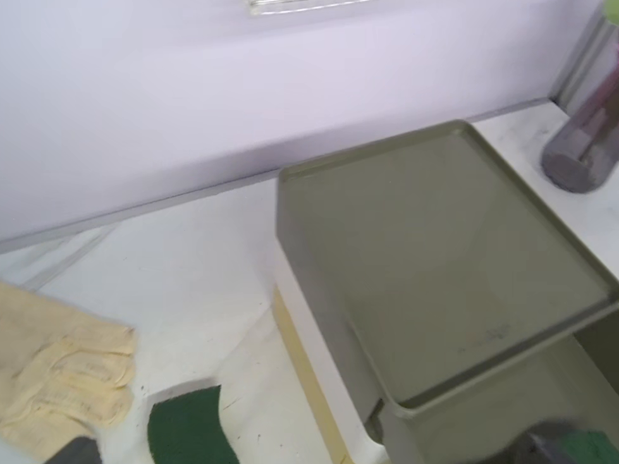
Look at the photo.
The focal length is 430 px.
The sponge near (187,442) is located 35.6 cm from the end effector's fingertips.
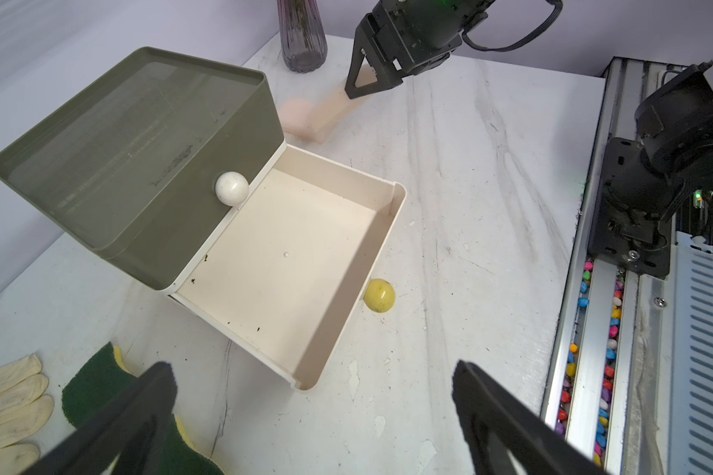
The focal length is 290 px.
The green sponge near (103,376) is located 37.8 cm from the end effector's fingertips.
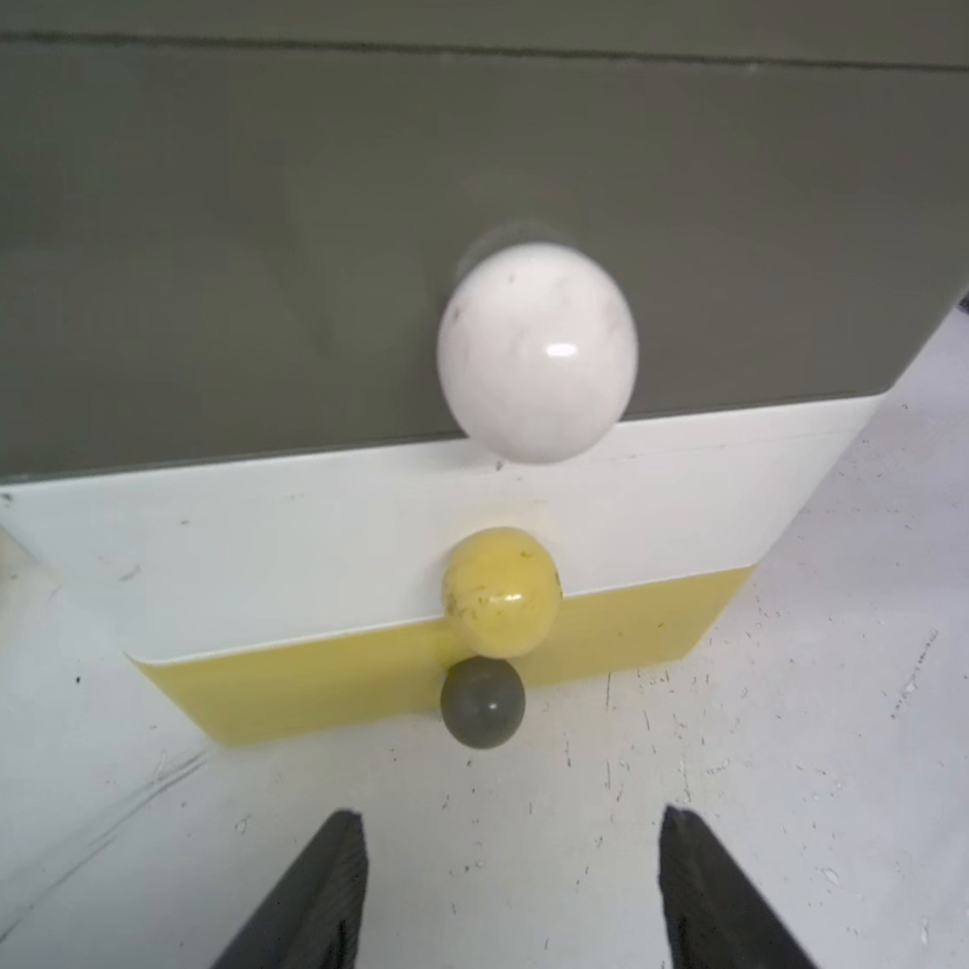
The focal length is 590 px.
The drawer near (120,254) is located 9.8 cm from the end effector's fingertips.
